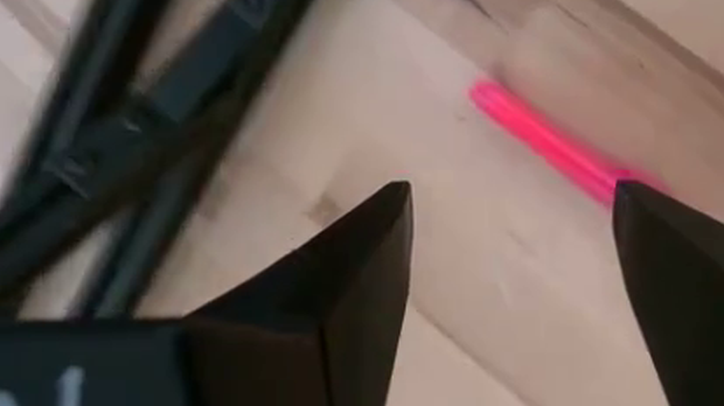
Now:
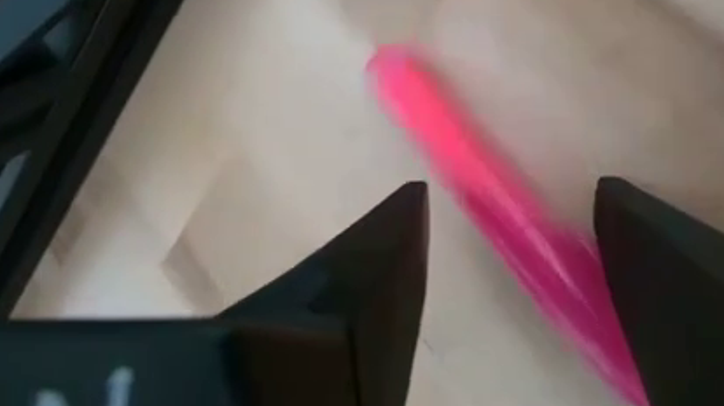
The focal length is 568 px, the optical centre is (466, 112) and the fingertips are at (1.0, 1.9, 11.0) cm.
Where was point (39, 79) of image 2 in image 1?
[220, 99]
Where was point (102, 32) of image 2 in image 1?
[259, 58]
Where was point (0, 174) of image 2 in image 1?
[177, 166]
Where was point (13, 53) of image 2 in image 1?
[214, 83]
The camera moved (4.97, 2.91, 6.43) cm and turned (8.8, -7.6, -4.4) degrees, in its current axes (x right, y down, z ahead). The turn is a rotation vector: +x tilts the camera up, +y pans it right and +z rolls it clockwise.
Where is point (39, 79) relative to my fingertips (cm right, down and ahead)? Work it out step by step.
In image 1: (220, 99)
Lens distortion: small
Without the rotation = (220, 99) rotated by (-8.8, 7.6, 4.4) degrees = (302, 170)
Parallax in x = 302 - 39 = 263 px
Pixels from centre = 302 - 466 = -164 px
Depth = (focal length * move right - pixels from centre * move ahead) / parallax = (568 * 4.97 - (-164) * 6.43) / 263 = (2822.96 - (-1054.52)) / 263 = 3877.48 / 263 = 14.7 cm
Right of the camera: about -11.2 cm
Down from the camera: about -0.9 cm
Offset = (right, down, depth) - fingertips = (-11.2, -0.9, 14.7) - (1.0, 1.9, 11.0) = (-12.2, -2.8, 3.7) cm
Between the fingers? no
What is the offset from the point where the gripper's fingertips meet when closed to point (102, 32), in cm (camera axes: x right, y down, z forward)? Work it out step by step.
In image 1: (259, 58)
Lens distortion: small
Without the rotation = (259, 58) rotated by (-8.8, 7.6, 4.4) degrees = (343, 134)
Parallax in x = 343 - 102 = 241 px
Pixels from centre = 343 - 466 = -123 px
Depth = (focal length * move right - pixels from centre * move ahead) / parallax = (568 * 4.97 - (-123) * 6.43) / 241 = (2822.96 - (-790.89)) / 241 = 3613.85 / 241 = 15.0 cm
Right of the camera = (x - centre x) * depth / focal length = (102 - 466) * 15.0 / 568 = -9.6 cm
Down from the camera = (y - centre y) * depth / focal length = (32 - 112) * 15.0 / 568 = -2.1 cm
Offset = (right, down, depth) - fingertips = (-9.6, -2.1, 15.0) - (1.0, 1.9, 11.0) = (-10.6, -4.0, 4.0) cm
Between the fingers? no
